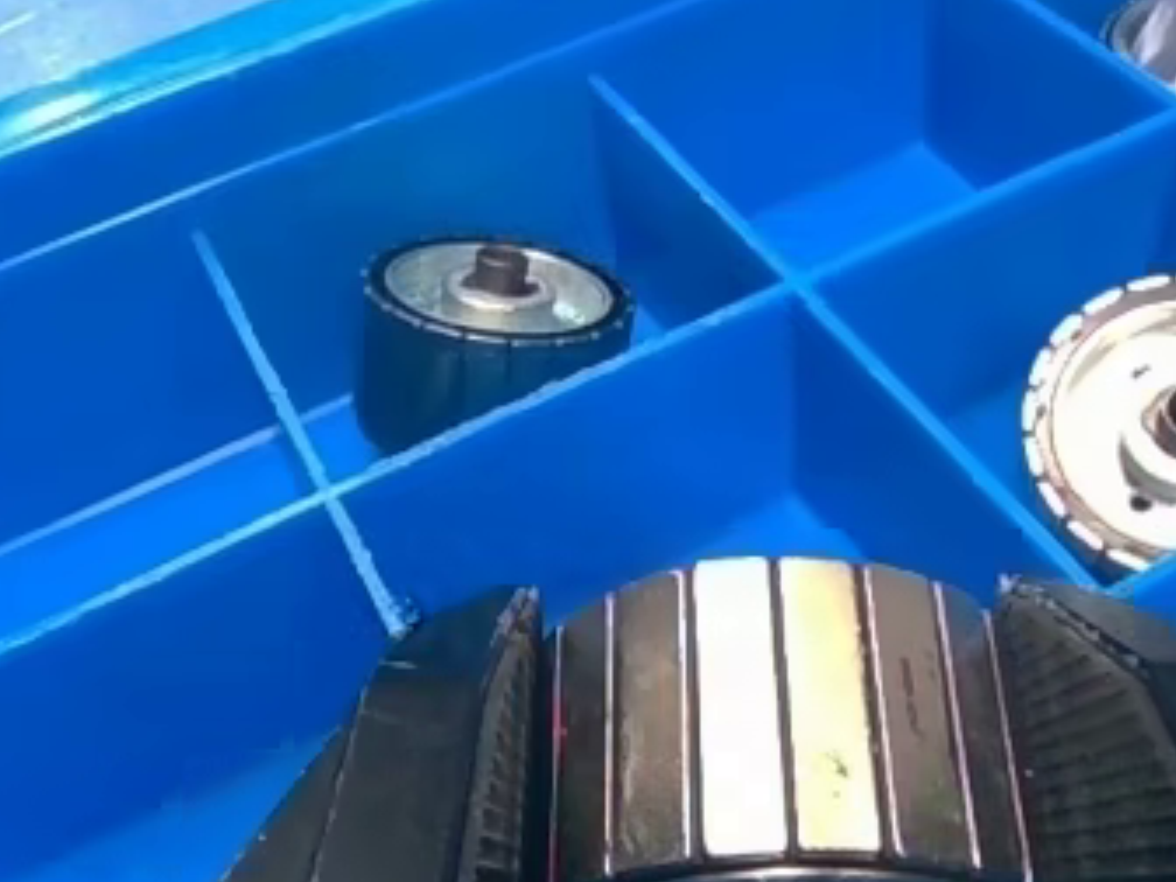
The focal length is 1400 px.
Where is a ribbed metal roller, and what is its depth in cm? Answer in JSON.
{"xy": [789, 848], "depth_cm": 7.9}
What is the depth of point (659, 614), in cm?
9.2
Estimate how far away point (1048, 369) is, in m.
0.162
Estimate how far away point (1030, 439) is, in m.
0.159
